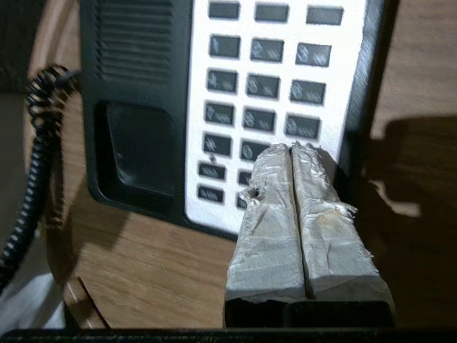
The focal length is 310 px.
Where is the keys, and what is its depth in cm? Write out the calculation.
Pixel: (262, 85)
Opposite edges: (246, 84), (278, 88)
Size in the image = sqrt((278 - 246)^2 + (88 - 84)^2) = 32 px
Real size ≈ 1.4 cm
Distance from the camera = focal length * real size / size in the image = 310 * 1.4 / 32 = 13.6 cm
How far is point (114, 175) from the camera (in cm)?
18.5
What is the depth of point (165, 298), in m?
0.21
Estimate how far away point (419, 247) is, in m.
0.16
